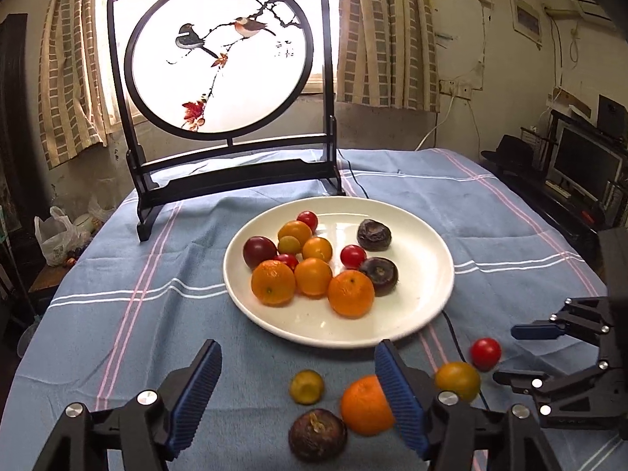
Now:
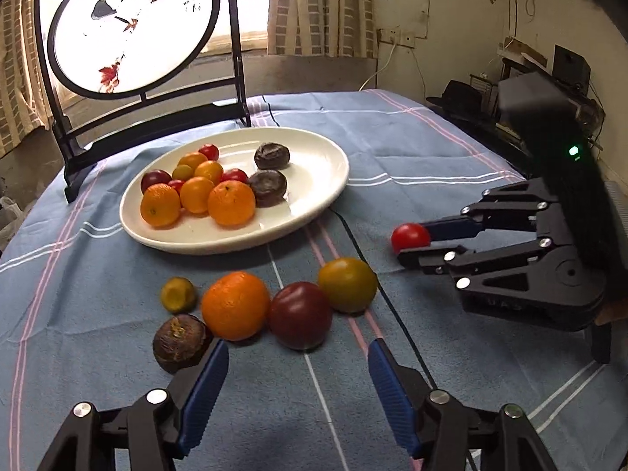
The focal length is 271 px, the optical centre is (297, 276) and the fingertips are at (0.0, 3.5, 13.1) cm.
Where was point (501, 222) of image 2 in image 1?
[576, 332]
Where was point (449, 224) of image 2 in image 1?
[539, 329]
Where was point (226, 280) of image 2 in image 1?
[369, 385]
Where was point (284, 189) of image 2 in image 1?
[396, 279]
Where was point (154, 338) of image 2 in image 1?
[292, 432]
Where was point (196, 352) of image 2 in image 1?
[339, 448]
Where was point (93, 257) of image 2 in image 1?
[188, 322]
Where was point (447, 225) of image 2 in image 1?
[538, 329]
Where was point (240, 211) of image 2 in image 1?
[362, 305]
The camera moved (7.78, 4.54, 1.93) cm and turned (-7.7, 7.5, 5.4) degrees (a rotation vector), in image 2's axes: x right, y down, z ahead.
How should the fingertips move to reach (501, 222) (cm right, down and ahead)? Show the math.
Same point in image 1: (576, 332)
Lens distortion: too large to triangulate
Depth by eye: about 15.1 cm
Right of the camera: about 14.7 cm
Down from the camera: about -3.8 cm
Offset = (right, down, depth) - fingertips = (14.7, -3.8, 15.1) - (0.0, 3.5, 13.1) = (14.7, -7.3, 2.0) cm
Between the fingers? no
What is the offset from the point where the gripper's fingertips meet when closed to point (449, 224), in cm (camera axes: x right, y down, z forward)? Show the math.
Same point in image 1: (539, 329)
Lens distortion: too large to triangulate
Depth by eye: about 17.5 cm
Right of the camera: about 11.2 cm
Down from the camera: about -3.8 cm
Offset = (right, down, depth) - fingertips = (11.2, -3.8, 17.5) - (0.0, 3.5, 13.1) = (11.2, -7.3, 4.4) cm
Between the fingers? no
